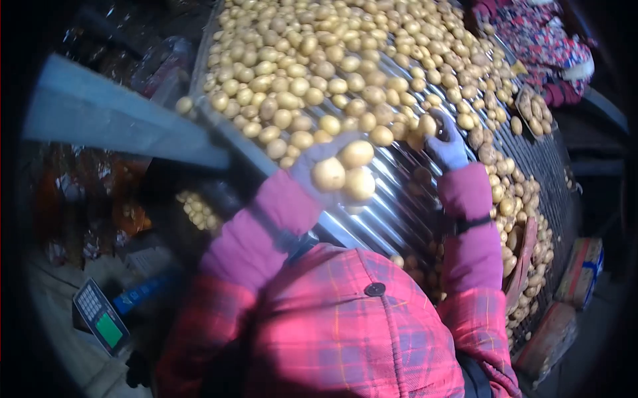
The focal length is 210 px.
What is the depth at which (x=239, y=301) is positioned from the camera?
0.688ft

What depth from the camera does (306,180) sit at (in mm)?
285

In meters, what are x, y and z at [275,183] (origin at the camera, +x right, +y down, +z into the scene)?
(-0.071, -0.020, 0.277)

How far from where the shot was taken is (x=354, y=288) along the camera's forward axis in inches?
7.57

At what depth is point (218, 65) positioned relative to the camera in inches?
15.10

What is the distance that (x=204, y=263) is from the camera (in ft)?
0.798

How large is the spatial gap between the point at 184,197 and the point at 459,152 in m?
0.911

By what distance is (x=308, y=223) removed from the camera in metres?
0.301

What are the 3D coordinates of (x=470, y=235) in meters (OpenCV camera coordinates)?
(0.221, 0.057, 0.253)

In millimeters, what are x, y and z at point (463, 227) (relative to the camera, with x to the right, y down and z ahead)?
(214, 46, 266)

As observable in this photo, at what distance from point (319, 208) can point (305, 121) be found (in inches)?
7.80

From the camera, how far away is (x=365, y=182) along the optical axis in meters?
0.289

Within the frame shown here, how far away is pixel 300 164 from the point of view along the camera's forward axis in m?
0.278

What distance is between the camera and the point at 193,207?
693mm
